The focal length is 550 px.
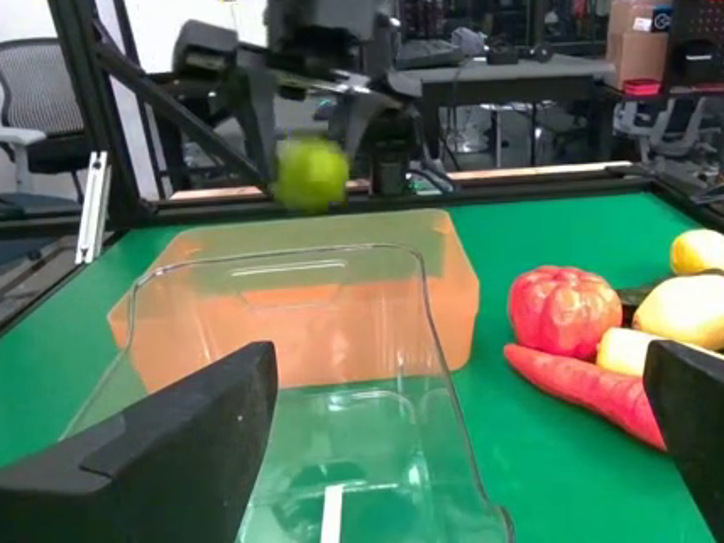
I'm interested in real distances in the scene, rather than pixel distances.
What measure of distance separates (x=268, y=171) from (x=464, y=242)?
307 millimetres

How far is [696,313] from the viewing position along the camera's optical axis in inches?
13.99

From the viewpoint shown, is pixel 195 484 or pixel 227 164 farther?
pixel 227 164

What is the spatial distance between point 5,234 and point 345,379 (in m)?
0.63

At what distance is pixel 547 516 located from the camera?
274 mm

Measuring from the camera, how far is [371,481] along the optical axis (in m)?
0.31

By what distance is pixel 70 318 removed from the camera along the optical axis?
1.799 feet

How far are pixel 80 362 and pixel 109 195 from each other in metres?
0.35

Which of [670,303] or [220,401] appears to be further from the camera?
[670,303]

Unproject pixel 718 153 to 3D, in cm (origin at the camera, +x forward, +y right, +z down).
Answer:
(249.9, 173.6, -57.9)

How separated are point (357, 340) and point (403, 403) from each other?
53 millimetres

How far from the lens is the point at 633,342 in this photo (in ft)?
1.12

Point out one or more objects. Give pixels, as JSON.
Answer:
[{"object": "clear basket", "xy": [307, 406]}]

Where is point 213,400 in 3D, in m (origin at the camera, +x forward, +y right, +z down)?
(0.082, -0.021, 0.019)

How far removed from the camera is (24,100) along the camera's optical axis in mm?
3065

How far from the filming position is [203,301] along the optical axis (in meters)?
0.37

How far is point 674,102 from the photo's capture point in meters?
2.35

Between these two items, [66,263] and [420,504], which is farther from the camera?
[66,263]
